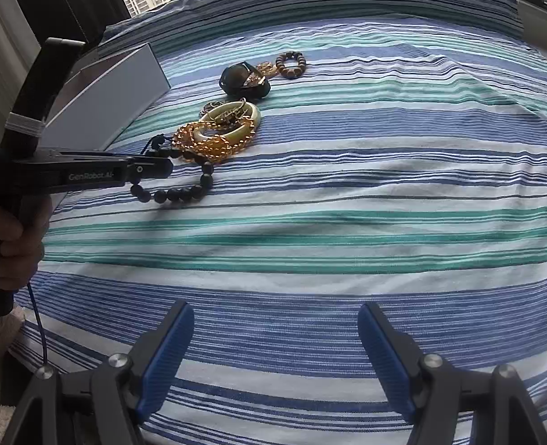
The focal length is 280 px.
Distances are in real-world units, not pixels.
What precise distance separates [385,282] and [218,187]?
164mm

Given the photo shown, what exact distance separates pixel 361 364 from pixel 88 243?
282mm

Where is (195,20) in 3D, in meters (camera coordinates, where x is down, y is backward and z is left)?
(-0.517, -0.547, 0.199)

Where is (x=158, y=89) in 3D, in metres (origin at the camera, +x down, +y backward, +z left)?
(-0.228, -0.406, 0.197)

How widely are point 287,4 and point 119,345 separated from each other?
70.8 centimetres

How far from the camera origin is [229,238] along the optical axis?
210mm

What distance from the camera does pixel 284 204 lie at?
0.726 feet

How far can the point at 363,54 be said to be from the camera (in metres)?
0.354

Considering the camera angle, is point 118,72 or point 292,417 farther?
point 118,72

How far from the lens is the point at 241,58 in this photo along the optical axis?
1.433ft

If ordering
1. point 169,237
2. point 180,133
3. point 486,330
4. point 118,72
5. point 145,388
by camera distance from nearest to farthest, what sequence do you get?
point 145,388 < point 486,330 < point 169,237 < point 180,133 < point 118,72

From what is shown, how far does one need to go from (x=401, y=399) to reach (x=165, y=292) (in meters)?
0.179

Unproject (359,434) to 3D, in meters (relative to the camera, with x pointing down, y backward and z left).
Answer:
(0.117, -0.115, -0.048)

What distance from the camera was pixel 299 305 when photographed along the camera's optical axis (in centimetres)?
17.0

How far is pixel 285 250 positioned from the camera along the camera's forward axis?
195 millimetres

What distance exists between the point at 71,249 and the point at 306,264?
0.263 metres

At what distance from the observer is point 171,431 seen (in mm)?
134

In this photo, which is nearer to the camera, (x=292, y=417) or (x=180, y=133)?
(x=292, y=417)

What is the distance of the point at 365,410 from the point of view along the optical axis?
0.403 ft

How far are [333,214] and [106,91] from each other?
1.225ft

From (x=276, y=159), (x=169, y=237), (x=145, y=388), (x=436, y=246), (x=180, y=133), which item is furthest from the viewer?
(x=180, y=133)

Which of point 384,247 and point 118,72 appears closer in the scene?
point 384,247

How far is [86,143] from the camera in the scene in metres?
0.331
